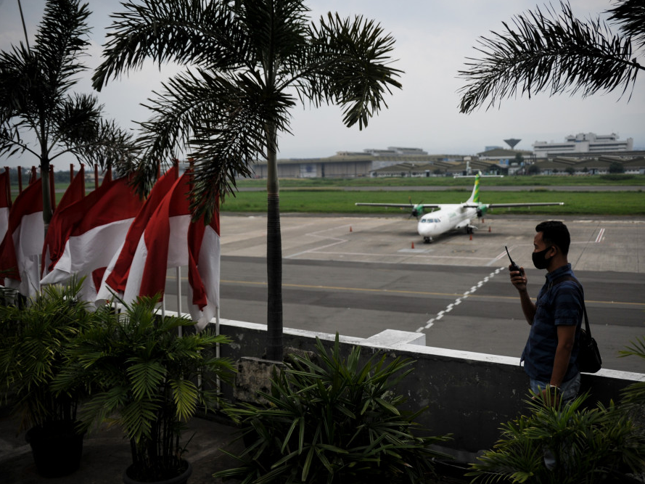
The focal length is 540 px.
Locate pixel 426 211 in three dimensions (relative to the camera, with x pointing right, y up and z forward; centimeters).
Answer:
(908, 264, 4610)

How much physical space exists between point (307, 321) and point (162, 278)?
9.08 m

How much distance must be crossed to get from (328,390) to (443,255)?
81.4 feet

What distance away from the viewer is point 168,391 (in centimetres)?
524

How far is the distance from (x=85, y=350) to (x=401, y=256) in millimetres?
24229

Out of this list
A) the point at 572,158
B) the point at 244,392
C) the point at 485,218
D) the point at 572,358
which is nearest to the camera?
the point at 572,358

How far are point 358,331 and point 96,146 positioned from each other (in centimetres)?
805

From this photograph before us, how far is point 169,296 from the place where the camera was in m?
20.7

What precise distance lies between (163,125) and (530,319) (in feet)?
16.4

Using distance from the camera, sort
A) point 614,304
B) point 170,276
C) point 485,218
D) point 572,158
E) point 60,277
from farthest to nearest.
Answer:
point 572,158, point 485,218, point 170,276, point 614,304, point 60,277

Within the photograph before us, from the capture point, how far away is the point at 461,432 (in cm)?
599

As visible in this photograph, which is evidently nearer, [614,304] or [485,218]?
[614,304]

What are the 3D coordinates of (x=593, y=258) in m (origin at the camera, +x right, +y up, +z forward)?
(13.30, -0.82, 25.75)

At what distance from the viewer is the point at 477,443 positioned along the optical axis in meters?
5.88

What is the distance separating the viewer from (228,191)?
6306 mm

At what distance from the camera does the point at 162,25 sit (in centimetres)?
723

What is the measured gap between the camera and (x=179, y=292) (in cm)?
797

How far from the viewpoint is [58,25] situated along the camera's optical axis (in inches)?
416

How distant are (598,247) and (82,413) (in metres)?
29.9

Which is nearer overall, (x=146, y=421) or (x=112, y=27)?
(x=146, y=421)

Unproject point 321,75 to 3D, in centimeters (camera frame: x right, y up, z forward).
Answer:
(-1, 233, 747)

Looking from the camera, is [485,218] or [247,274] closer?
[247,274]

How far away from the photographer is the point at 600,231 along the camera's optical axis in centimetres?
3614
